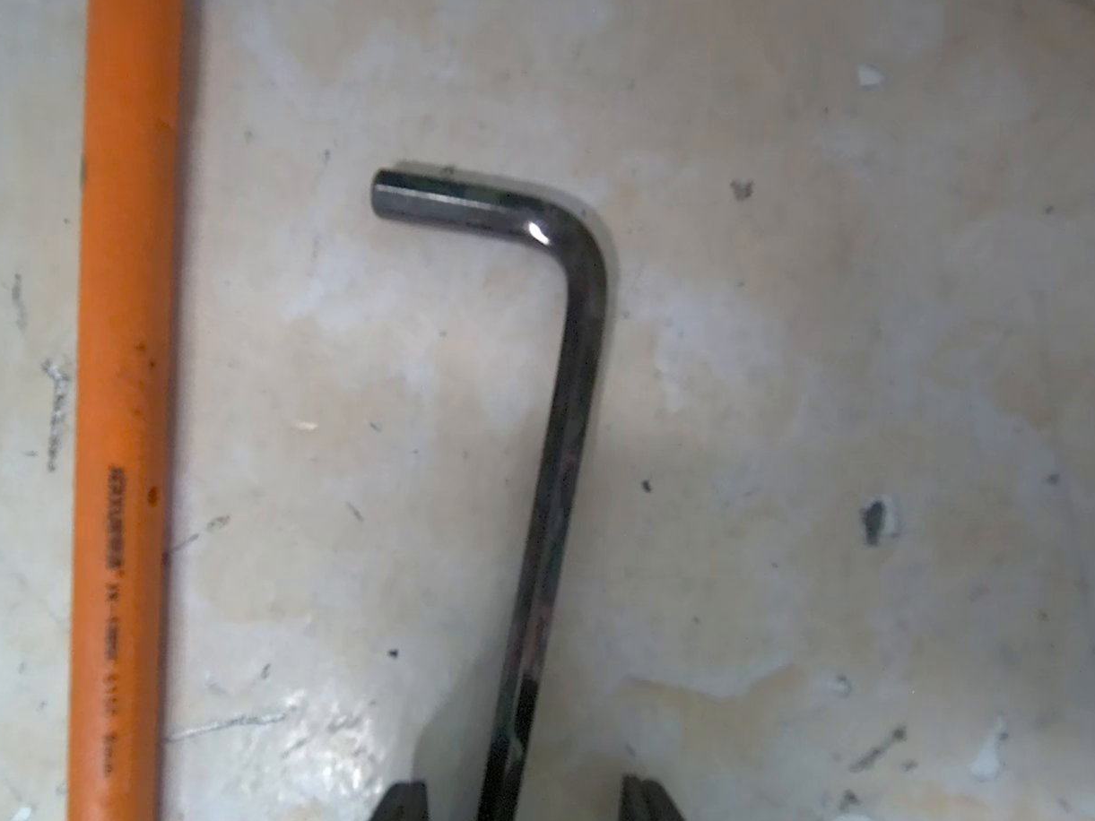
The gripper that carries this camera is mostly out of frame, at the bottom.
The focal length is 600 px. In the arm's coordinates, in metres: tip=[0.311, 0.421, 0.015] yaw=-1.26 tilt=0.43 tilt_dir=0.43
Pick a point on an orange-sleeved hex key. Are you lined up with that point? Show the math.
Orange-sleeved hex key: at (127, 107)
Where the gripper would land: (498, 819)
Error right in the picture ~ -0.050 m
Error up in the picture ~ 0.097 m
Picture right, in the arm's axes = (cos(yaw), sin(yaw)) = (cos(-1.26), sin(-1.26)) = (0.306, -0.952)
Picture up, in the arm's axes = (-sin(yaw), cos(yaw)) = (0.952, 0.306)
Move = error right * picture right + error up * picture up = -0.050 * (0.306, -0.952) + 0.097 * (0.952, 0.306) = (0.077, 0.077) m
Target = tip + move = (0.311, 0.421) + (0.077, 0.077) = (0.388, 0.498) m
Length of the move = sqrt(0.077**2 + 0.077**2) = 0.109 m
Lined up (within 0.02 m)? 0.109 >= 0.02, so no
